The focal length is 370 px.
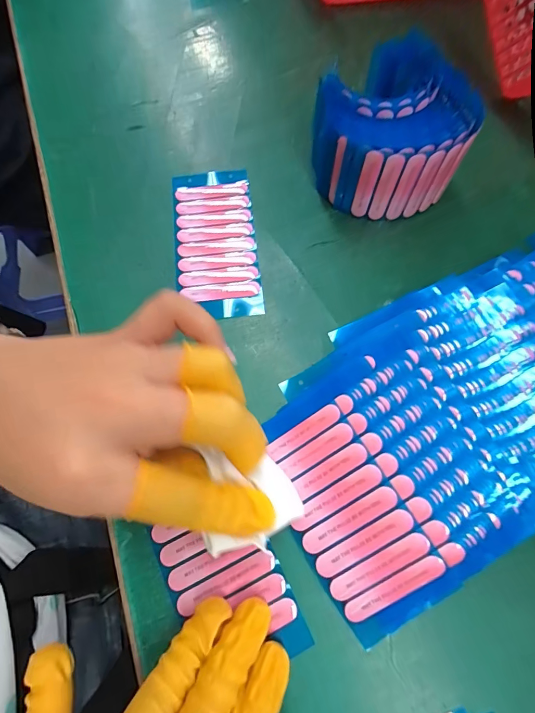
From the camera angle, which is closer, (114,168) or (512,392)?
(512,392)

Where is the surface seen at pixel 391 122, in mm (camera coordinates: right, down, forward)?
(72, -136, 215)

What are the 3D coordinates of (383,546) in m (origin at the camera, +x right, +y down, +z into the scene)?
(0.054, 0.088, 0.173)

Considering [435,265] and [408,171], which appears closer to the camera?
[408,171]

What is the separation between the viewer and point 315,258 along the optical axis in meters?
0.249

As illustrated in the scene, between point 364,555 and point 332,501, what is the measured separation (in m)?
0.027

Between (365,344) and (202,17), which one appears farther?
(202,17)

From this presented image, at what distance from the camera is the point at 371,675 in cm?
17.1

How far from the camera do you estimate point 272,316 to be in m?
0.234

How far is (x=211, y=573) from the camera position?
185 millimetres

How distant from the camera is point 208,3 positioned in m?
0.350

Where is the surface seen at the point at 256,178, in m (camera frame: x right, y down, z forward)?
(-0.008, -0.132, 0.275)

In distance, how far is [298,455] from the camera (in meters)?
0.192

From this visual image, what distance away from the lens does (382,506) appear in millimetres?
175

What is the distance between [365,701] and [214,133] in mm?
362

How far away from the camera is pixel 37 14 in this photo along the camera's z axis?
1.157 feet

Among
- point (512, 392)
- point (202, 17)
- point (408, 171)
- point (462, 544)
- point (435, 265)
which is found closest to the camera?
point (462, 544)

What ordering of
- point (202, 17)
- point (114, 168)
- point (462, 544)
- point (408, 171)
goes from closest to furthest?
1. point (462, 544)
2. point (408, 171)
3. point (114, 168)
4. point (202, 17)

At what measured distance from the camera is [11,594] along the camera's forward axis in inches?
10.34

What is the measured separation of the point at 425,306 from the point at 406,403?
0.201 feet

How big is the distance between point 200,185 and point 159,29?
0.183m

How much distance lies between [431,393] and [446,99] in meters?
0.173

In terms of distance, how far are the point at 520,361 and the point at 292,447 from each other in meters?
0.131
